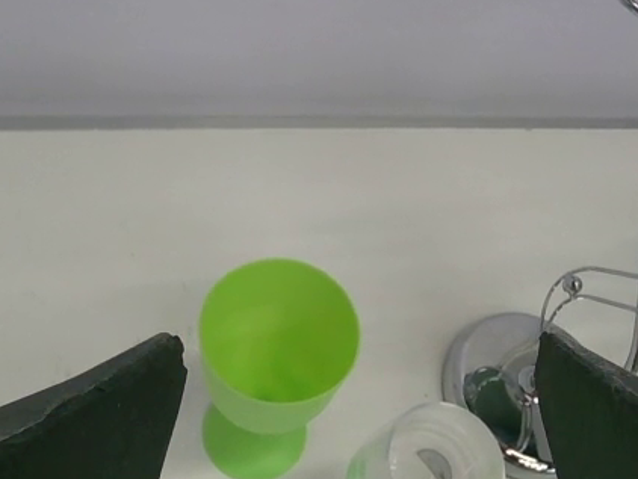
the spot at pixel <363, 29> depth estimate	0.589m
which nearer the spot at pixel <239, 333> vs the spot at pixel <188, 44>	The spot at pixel <239, 333>
depth order the spot at pixel <124, 370> vs the spot at pixel <573, 293> - farther	The spot at pixel <573, 293>
the spot at pixel <103, 17> depth value	0.528m
the spot at pixel <508, 108> depth estimate	0.723m
estimated 3D distance, the spot at pixel <508, 108> to the spot at pixel <239, 333>	0.510m
range the spot at pixel <363, 29> to the spot at pixel <188, 44>	0.168m
